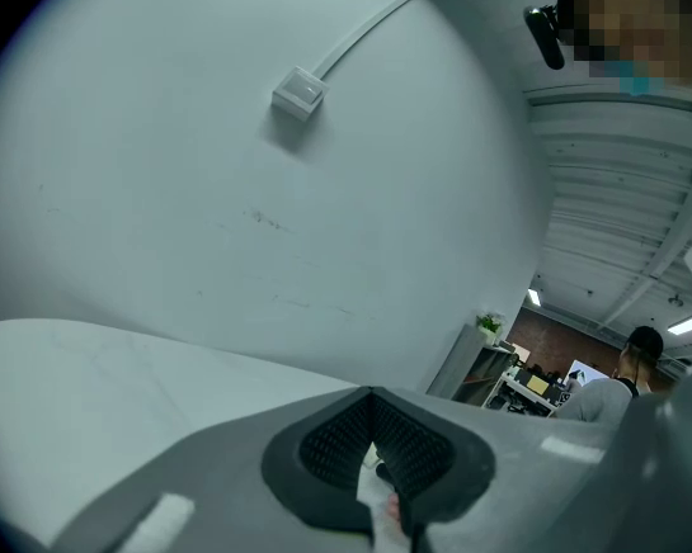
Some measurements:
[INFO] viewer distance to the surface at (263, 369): 0.398m.
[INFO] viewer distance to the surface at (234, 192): 0.331m.
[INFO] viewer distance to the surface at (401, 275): 0.547m.
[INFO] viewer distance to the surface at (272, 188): 0.358m.
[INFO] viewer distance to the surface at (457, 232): 0.606m.
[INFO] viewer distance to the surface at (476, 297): 0.772m.
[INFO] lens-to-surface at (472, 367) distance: 0.765m.
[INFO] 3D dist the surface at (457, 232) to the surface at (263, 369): 0.723m.
